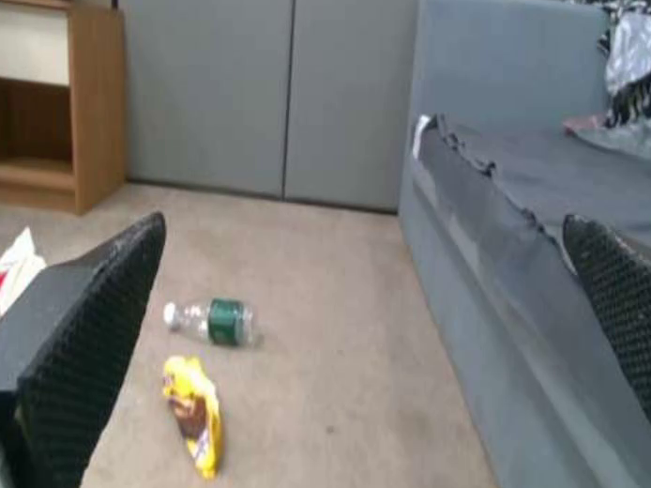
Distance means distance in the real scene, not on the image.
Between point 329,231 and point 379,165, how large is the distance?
33.8 cm

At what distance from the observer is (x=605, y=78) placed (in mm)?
1292

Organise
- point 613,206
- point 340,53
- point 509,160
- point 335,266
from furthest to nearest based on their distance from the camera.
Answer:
point 340,53 → point 335,266 → point 509,160 → point 613,206

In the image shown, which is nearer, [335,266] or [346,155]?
[335,266]

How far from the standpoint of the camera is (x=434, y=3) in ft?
4.208

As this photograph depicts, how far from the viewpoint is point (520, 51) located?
128.7cm

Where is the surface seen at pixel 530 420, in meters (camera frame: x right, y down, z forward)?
(0.237, 0.154, 0.537)

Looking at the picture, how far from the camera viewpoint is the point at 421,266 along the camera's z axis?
105.3cm

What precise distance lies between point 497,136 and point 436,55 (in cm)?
36.3

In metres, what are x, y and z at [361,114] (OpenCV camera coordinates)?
(0.121, -0.331, 1.541)

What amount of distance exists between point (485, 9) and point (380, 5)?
1.082 feet

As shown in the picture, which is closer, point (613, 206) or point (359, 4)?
point (613, 206)

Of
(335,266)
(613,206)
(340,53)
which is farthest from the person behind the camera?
(340,53)

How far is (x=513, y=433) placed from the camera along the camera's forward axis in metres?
0.574

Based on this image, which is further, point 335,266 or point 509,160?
point 335,266

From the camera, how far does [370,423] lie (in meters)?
0.700

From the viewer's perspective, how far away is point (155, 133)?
1.552m

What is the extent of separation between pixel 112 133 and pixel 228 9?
470 millimetres

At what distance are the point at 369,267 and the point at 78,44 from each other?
0.876 meters

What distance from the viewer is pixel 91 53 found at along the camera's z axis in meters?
1.227

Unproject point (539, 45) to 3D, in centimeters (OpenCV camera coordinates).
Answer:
(61.6, -42.8, 128.4)

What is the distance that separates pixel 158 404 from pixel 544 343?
1.743 ft

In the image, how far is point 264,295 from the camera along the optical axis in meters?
1.017
